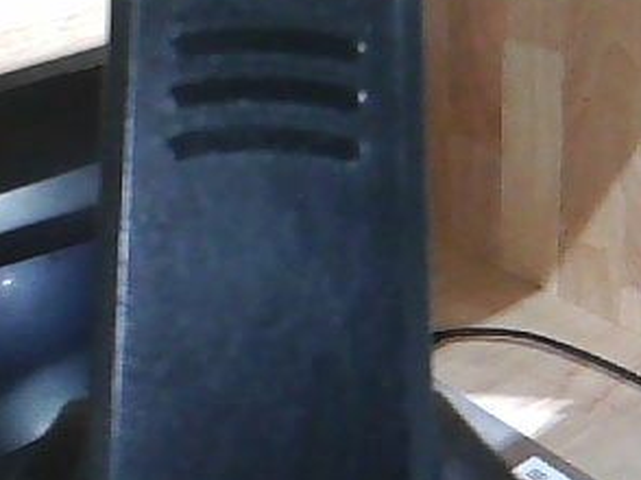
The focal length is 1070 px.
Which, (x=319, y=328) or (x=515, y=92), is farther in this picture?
(x=515, y=92)

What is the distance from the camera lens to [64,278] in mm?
591

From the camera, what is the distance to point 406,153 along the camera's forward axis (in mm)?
103

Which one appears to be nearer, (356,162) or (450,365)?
(356,162)

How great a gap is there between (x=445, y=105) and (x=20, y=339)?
35.4cm

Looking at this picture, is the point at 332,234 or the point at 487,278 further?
the point at 487,278

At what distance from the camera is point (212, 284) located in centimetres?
9.9

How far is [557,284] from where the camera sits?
0.754m

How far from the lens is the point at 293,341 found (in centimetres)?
10.0

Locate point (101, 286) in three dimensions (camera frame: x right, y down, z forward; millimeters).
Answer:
(-20, 4, 97)

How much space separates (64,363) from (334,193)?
52.2cm

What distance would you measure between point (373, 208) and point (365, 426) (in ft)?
0.066

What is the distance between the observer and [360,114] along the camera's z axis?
0.102 metres

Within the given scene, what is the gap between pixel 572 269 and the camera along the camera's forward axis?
73.8 cm

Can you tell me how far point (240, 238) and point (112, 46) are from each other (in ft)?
0.072

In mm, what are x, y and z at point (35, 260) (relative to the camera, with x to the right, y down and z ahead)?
(-156, 12, 581)

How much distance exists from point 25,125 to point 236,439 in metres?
0.511

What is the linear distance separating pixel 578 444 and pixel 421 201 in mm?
539

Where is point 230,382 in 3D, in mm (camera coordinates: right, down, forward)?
(-8, 13, 98)

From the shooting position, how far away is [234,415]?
0.098 metres

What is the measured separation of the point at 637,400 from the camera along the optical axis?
64.6 centimetres
